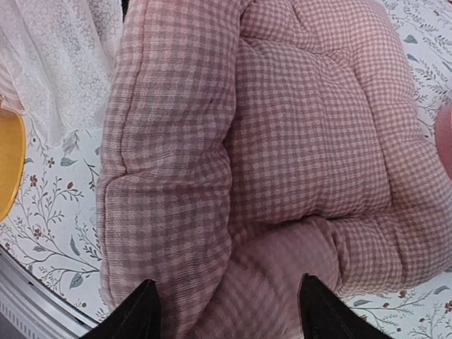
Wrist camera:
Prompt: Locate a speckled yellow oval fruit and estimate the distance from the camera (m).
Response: not in frame

Prompt: Give a pixel on the checked cushion, and its distance along the optical axis in m.
Response: [283, 142], 0.173 m

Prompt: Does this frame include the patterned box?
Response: no

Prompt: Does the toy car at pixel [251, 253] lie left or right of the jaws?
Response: no toy car in this image

